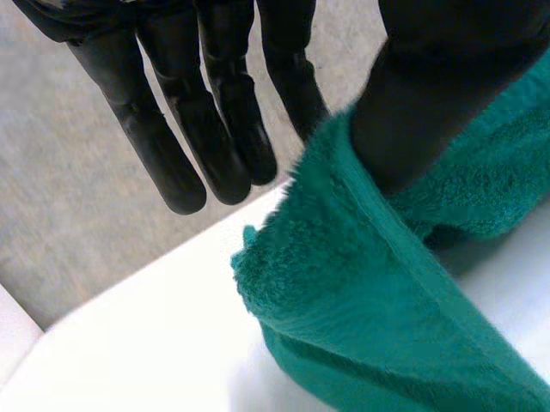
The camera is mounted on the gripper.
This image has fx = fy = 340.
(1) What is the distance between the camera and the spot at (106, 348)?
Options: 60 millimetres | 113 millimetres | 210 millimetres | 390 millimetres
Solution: 390 millimetres
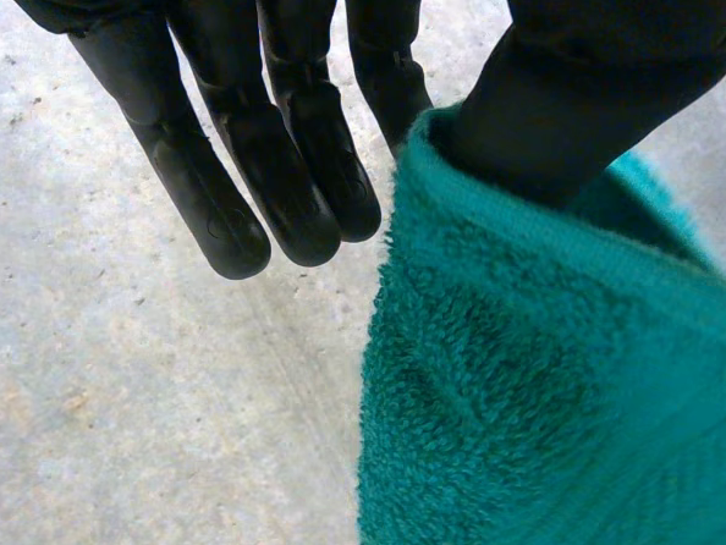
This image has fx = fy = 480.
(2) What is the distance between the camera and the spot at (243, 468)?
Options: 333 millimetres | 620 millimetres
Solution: 620 millimetres
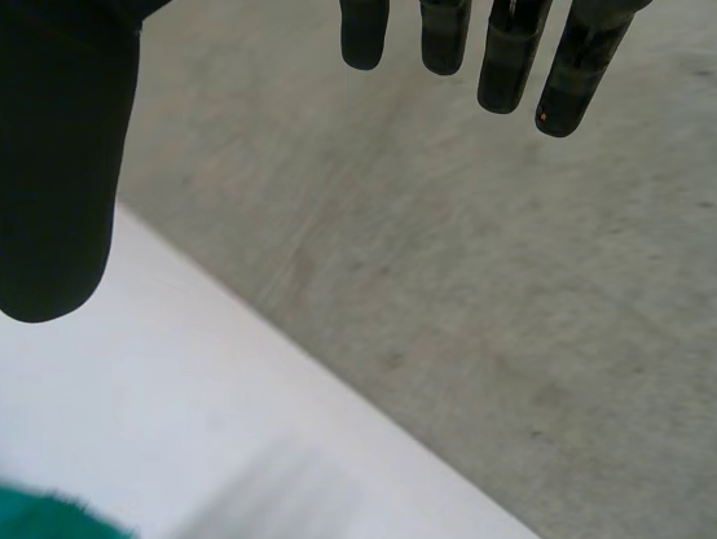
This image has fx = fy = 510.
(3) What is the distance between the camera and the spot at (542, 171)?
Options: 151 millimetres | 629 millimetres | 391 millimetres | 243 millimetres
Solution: 629 millimetres
